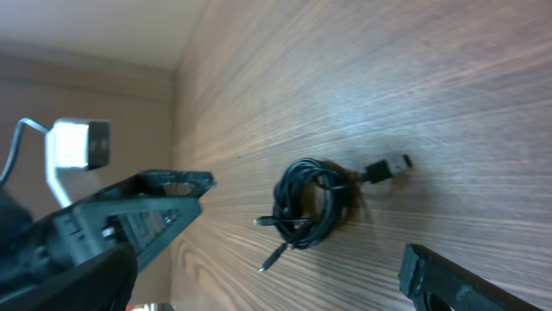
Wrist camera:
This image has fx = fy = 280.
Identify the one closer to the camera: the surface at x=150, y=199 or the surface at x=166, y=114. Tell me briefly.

The surface at x=150, y=199, it seems.

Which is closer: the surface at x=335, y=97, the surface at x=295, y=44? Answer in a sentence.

That would be the surface at x=335, y=97.

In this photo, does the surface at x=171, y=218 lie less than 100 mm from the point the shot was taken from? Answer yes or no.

no

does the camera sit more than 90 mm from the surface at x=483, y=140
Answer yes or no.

yes

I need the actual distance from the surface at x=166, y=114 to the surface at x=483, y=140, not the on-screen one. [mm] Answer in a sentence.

It's about 962 mm.

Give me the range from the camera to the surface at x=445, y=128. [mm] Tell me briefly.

187 mm.

